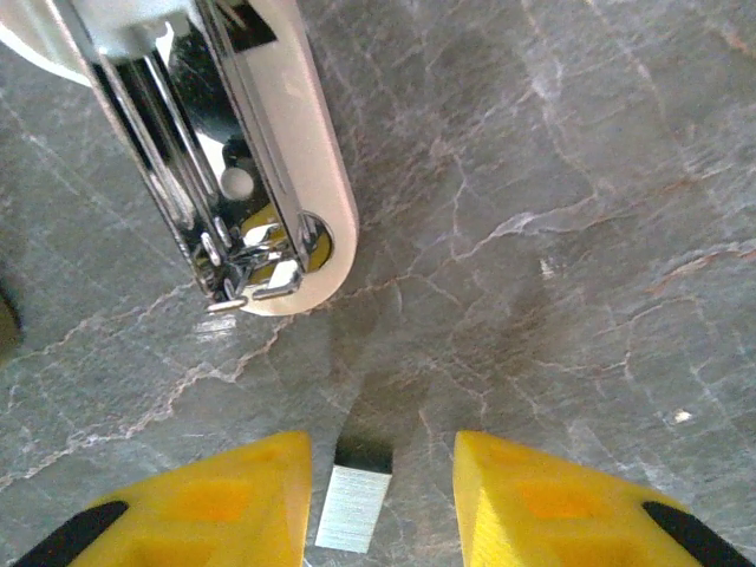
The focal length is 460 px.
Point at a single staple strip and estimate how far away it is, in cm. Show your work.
Pixel: (354, 510)
Endpoints: (325, 503), (378, 515)
Span in pixels = √((378 − 325)² + (515 − 503)²) = 54 px
Actual span ≈ 1.2 cm
Distance from the camera = focal length × actual span / span in pixels = 460 × 1.2 / 54 = 10.2 cm
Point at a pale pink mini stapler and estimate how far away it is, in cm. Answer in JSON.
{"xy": [278, 142], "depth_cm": 6.2}
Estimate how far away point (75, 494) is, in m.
0.108
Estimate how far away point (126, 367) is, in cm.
9.1
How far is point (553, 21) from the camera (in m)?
0.064
